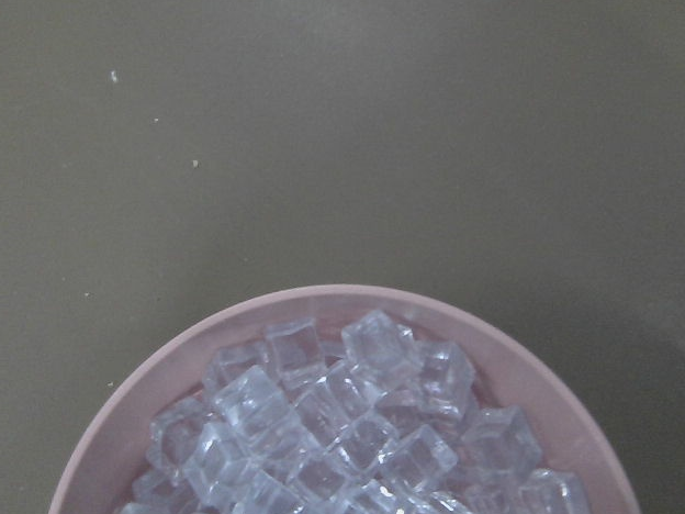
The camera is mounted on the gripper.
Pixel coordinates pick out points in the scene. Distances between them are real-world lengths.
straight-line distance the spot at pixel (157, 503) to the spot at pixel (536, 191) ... 0.243 meters.
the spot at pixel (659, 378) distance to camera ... 0.273 meters.
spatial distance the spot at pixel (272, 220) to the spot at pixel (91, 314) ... 0.109 meters.
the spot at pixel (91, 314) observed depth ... 0.274 meters.
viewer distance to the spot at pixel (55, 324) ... 0.273 meters.
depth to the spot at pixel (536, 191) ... 0.290 meters.
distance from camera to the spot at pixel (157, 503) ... 0.195 meters.
